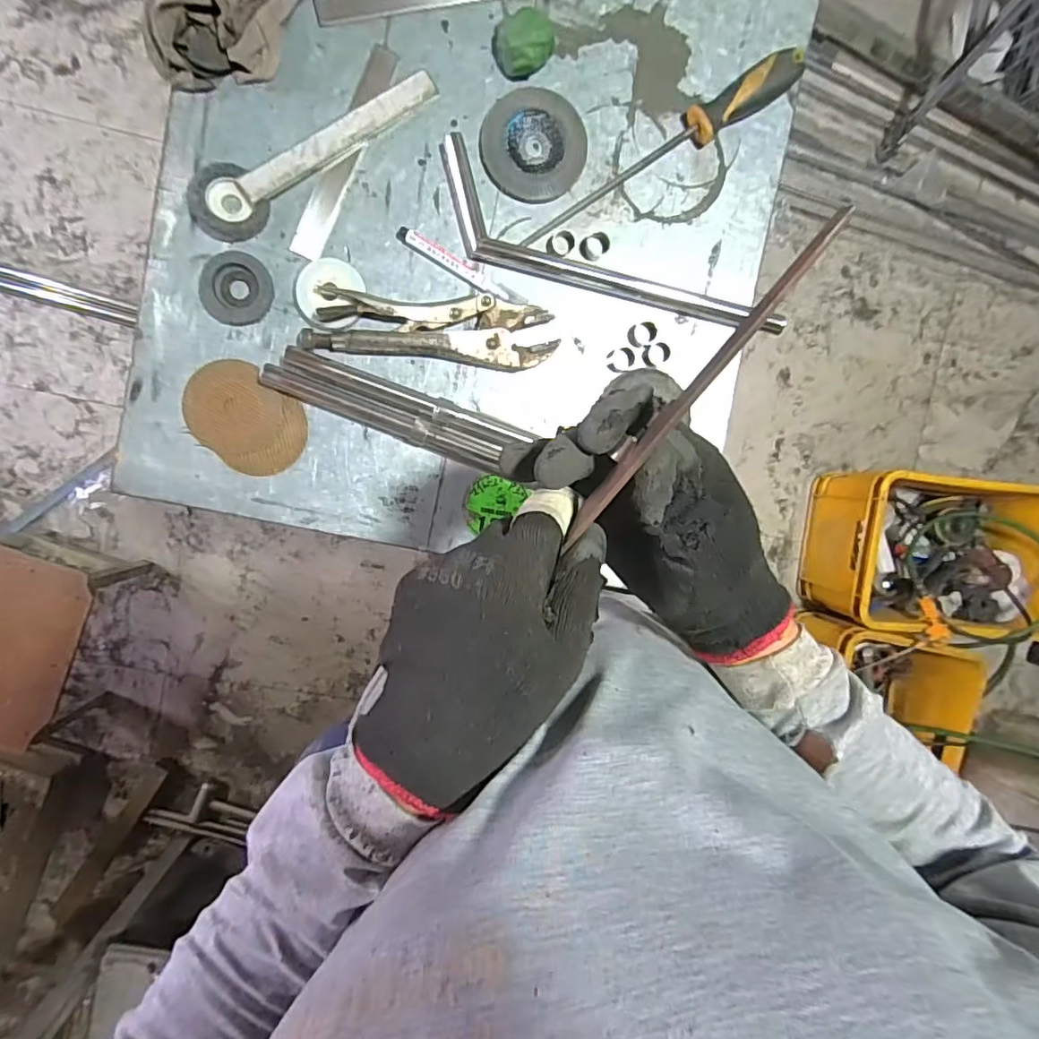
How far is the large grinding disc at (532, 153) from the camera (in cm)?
50.4
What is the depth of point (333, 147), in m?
0.475
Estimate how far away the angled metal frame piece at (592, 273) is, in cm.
51.6
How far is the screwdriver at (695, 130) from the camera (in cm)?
50.4
